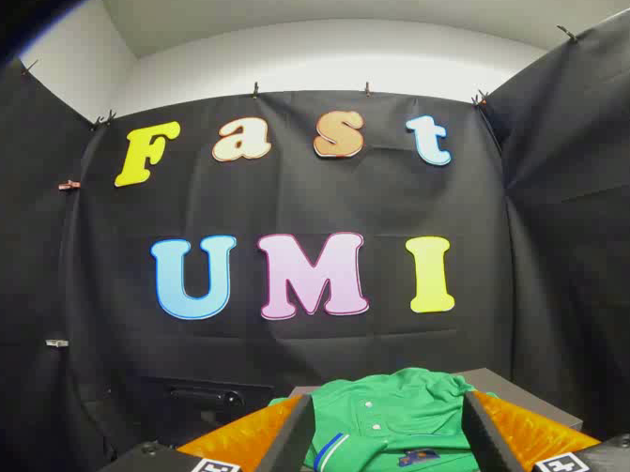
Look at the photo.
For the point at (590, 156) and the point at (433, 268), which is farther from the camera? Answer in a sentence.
That's the point at (433, 268).
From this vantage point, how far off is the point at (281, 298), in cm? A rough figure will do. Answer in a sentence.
The point at (281, 298) sits about 98 centimeters away.
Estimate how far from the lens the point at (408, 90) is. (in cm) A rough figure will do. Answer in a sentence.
It's roughly 125 centimeters from the lens.
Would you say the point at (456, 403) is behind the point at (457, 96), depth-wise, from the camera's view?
no
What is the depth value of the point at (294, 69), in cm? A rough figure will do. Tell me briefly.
130 centimeters or so.
